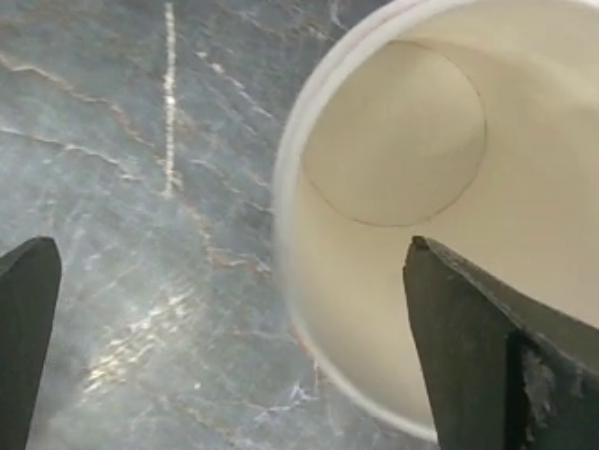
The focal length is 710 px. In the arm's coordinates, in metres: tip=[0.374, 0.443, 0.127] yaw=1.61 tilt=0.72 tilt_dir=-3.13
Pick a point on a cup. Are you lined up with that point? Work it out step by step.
Cup: at (525, 124)
Where the gripper would land if it went straight down: (224, 171)
Gap right in the image ≈ 0.085 m
Gap up in the image ≈ 0.022 m
Image right, in the arm's axes = (cos(yaw), sin(yaw)) = (cos(1.61), sin(1.61)) = (-0.039, 0.999)
Image up, in the arm's axes = (-sin(yaw), cos(yaw)) = (-0.999, -0.039)
Move = gap right * image right + gap up * image up = 0.085 * (-0.039, 0.999) + 0.022 * (-0.999, -0.039) = (-0.025, 0.084) m
New position = tip + move = (0.374, 0.443) + (-0.025, 0.084) = (0.349, 0.527) m
Length of the move = sqrt((-0.025)^2 + 0.084^2) = 0.088 m
Lined up (within 0.02 m)? 0.088 >= 0.02, so no
